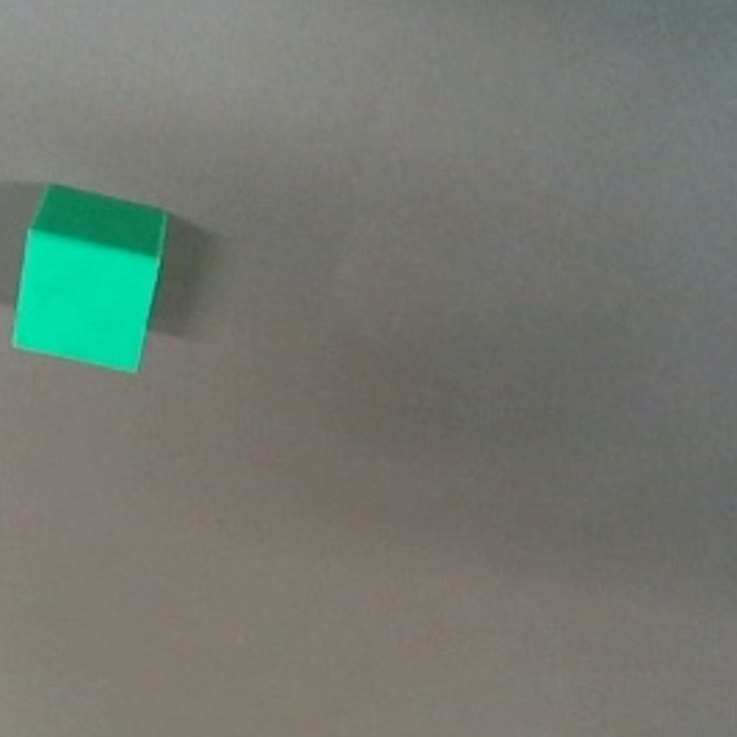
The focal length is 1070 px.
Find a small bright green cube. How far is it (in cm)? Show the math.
Location: (89, 274)
Endpoints: (71, 357), (106, 198)
Apparent size = √((106 - 71)² + (357 - 198)²) = 163 px
True size ≈ 4.6 cm
Depth = focal length × true size / apparent size = 1070 × 4.6 / 163 = 30.2 cm
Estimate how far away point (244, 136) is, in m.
0.291
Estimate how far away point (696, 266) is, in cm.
31.0
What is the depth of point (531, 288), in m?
0.316
